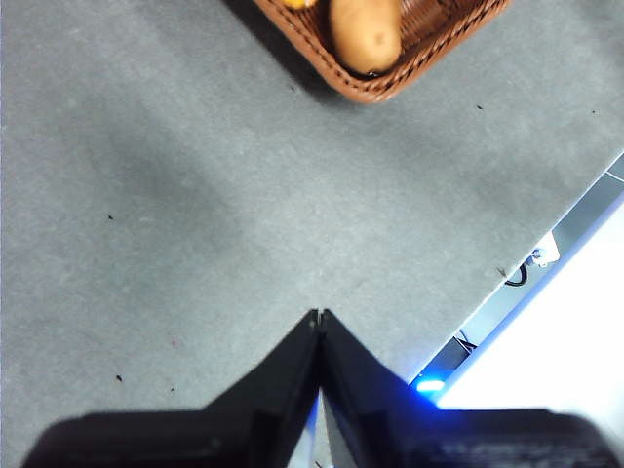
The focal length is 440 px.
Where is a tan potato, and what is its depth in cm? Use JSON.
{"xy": [366, 33], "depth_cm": 36.8}
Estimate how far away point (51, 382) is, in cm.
31.4
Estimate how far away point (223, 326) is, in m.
0.341
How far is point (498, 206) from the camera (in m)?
0.406
